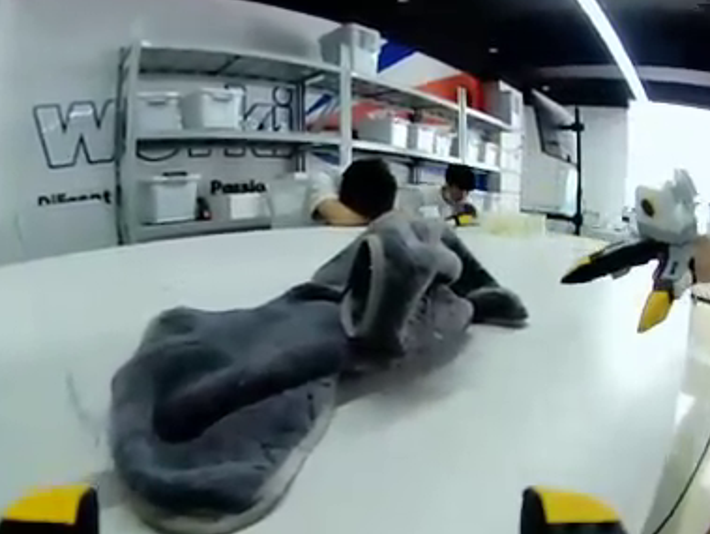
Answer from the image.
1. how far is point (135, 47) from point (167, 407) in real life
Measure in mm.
2548 millimeters
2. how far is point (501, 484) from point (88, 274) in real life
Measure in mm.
794 millimeters
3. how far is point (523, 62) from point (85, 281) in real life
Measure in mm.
5535 millimeters
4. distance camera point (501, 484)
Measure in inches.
7.0 inches
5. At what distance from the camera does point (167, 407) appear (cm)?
19.0 centimeters
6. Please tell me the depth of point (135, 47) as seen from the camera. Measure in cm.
188.7 centimeters
